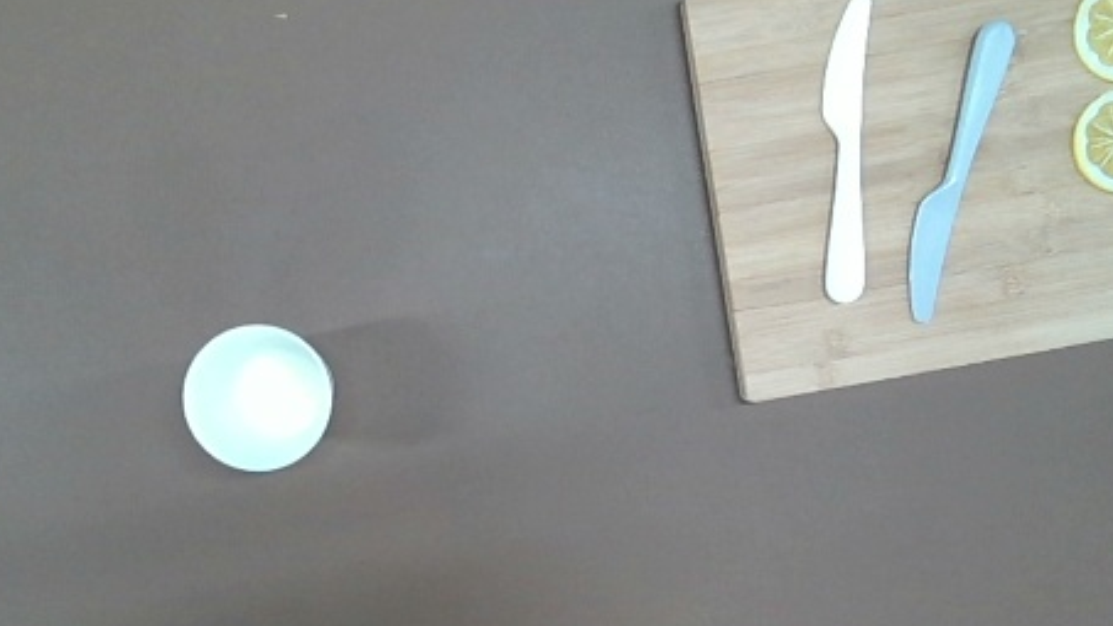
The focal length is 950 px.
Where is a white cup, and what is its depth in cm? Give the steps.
Pixel: (259, 386)
Edges: (206, 346), (310, 450)
Apparent span = √((310 − 206)² + (450 − 346)²) = 147 px
Actual span ≈ 8.0 cm
Distance from the camera = focal length × actual span / apparent span = 950 × 8.0 / 147 = 51.7 cm
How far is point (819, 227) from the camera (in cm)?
54.8
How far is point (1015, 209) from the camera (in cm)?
55.4
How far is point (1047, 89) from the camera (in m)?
0.546
